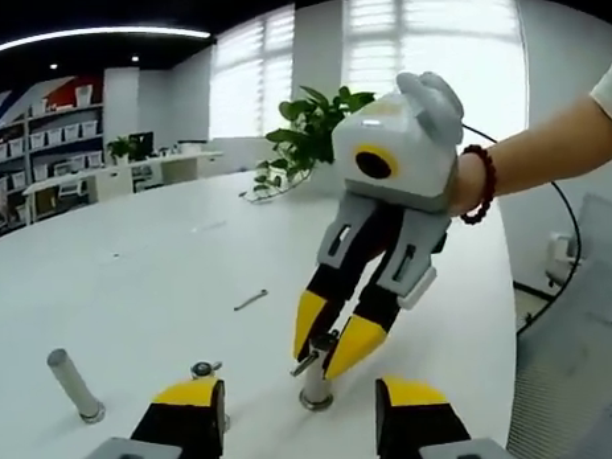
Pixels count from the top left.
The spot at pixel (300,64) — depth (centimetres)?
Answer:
269.0 centimetres or so.
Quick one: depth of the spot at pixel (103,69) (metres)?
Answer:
I'd say 3.436 metres.
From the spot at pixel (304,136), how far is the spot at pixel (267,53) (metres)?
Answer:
About 3.016 metres.
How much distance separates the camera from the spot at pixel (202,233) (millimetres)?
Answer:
The depth is 531 millimetres.
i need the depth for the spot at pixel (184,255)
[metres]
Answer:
Its depth is about 0.427 metres.
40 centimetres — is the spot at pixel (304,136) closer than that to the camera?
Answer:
nope
